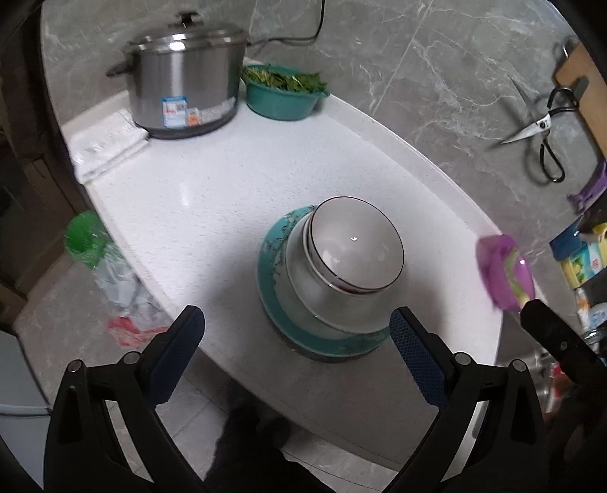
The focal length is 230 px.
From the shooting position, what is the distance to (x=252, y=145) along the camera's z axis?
36.1 cm

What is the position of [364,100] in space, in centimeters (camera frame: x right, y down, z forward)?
(15.3, -34.7, 46.1)

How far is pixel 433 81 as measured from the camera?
352mm

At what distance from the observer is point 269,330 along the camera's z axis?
0.743 feet

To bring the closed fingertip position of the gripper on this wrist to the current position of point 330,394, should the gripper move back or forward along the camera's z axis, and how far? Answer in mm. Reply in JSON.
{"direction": "forward", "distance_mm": 80}

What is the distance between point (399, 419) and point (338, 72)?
67.2cm

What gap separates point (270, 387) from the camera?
200 millimetres

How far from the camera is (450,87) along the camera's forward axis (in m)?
0.336

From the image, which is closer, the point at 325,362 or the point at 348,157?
the point at 325,362

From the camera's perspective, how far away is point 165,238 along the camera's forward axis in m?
0.246

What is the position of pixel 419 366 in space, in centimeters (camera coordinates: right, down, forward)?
(4.8, 4.7, 7.6)

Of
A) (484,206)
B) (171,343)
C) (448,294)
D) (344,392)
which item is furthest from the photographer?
(484,206)

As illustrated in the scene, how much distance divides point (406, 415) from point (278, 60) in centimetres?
78.1

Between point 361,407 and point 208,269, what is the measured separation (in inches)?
8.98

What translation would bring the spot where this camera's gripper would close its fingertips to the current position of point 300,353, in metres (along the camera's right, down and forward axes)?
(0.002, 0.073, 0.092)

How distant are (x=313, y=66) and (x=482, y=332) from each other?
2.243 ft

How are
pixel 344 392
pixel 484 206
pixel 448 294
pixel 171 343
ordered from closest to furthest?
pixel 171 343, pixel 344 392, pixel 448 294, pixel 484 206

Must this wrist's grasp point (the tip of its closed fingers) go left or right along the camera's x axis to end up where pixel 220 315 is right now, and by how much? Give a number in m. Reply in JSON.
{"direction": "left", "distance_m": 0.079}

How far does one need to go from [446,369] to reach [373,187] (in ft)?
1.182

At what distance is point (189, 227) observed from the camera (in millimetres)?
261

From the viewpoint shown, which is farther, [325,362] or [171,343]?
[325,362]

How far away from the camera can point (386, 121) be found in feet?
1.537

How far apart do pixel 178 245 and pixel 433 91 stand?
1.845 ft

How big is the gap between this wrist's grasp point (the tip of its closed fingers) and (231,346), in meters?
0.119

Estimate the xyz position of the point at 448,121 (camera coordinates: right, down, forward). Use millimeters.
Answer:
(333, -282, 389)

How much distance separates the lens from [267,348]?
0.217 metres

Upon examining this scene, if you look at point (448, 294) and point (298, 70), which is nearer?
point (448, 294)
